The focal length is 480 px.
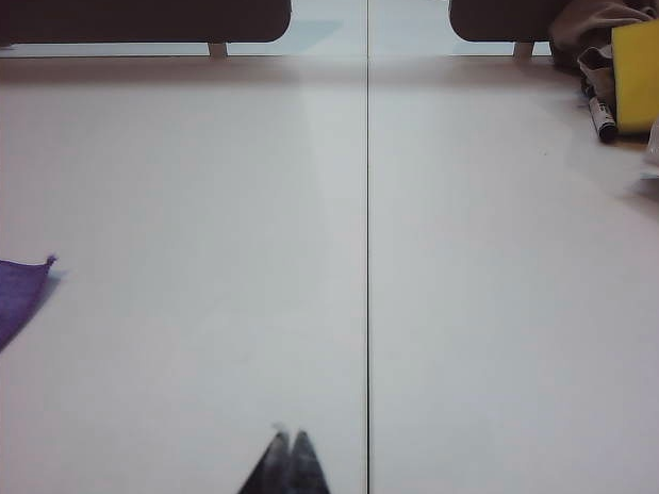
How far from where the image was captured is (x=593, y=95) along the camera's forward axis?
1.672 feet

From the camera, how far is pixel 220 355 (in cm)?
25.7

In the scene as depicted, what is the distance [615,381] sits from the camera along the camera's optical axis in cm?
23.7

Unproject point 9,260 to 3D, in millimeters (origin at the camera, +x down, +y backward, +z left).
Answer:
(9, -325, 211)

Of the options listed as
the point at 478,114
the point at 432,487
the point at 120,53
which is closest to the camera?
the point at 432,487

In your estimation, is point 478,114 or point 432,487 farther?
point 478,114

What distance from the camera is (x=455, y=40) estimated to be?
71.2 centimetres

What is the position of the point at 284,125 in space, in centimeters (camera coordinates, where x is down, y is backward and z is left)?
(-12.3, -49.0, 4.5)

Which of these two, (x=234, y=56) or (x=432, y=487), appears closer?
(x=432, y=487)

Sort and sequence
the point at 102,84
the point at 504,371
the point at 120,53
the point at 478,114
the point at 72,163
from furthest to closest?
1. the point at 120,53
2. the point at 102,84
3. the point at 478,114
4. the point at 72,163
5. the point at 504,371

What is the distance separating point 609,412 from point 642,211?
196mm

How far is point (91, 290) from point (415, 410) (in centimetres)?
20.6

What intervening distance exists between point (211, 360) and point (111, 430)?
54 millimetres

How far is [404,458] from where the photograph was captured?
0.685ft

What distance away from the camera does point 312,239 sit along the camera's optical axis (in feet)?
1.108

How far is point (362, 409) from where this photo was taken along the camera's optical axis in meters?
0.229

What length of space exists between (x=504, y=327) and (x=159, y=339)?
190 mm

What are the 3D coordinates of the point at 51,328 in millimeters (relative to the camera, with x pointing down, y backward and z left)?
(46, -275, 155)

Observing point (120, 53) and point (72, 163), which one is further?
point (120, 53)

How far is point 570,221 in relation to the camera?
13.65 inches

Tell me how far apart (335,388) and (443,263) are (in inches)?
4.67

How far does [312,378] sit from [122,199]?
0.231 m

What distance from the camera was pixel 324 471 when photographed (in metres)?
0.205
